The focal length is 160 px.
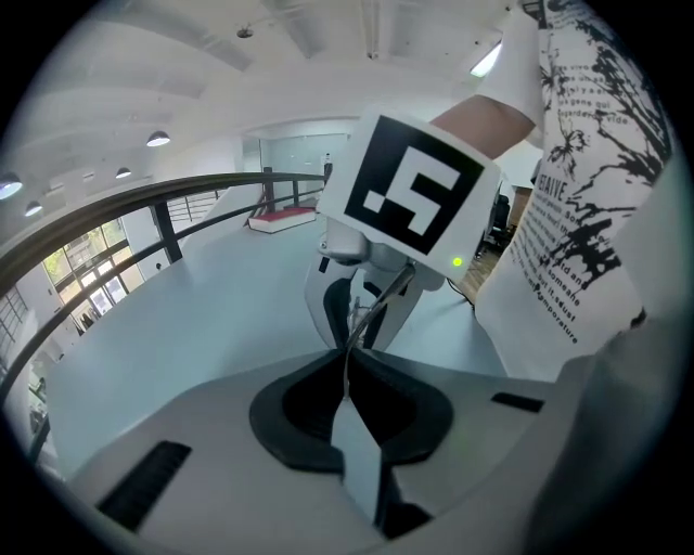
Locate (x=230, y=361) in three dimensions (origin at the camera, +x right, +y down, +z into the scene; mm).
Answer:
(-148, 115, 170)

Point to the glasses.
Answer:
(369, 313)

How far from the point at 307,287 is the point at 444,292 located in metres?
0.304

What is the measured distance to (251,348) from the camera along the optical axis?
0.192 metres

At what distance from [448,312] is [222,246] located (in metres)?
0.698

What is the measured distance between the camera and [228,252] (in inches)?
18.44

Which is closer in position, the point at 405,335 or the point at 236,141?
the point at 405,335

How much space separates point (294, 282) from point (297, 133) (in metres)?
6.017

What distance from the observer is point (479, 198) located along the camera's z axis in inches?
2.97

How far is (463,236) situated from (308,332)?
0.217m

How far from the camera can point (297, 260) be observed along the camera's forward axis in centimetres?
42.2

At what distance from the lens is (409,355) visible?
19.6 centimetres

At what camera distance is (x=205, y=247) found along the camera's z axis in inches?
19.83

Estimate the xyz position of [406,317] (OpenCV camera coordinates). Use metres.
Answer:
(0.056, 0.041, 0.142)

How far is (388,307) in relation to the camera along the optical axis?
14.2 cm

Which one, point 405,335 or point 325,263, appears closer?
point 325,263

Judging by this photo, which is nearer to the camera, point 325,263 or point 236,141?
point 325,263

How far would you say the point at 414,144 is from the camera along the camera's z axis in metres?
0.075
